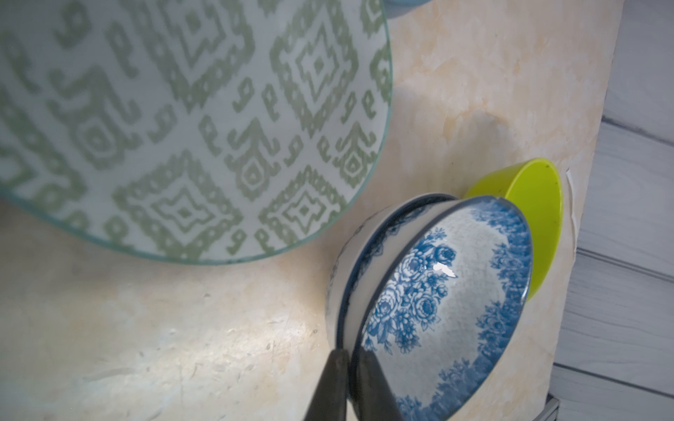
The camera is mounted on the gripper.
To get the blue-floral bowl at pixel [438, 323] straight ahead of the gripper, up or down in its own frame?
down
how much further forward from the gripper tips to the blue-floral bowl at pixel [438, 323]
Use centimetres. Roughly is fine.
4cm
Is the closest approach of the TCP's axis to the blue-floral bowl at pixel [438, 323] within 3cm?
no
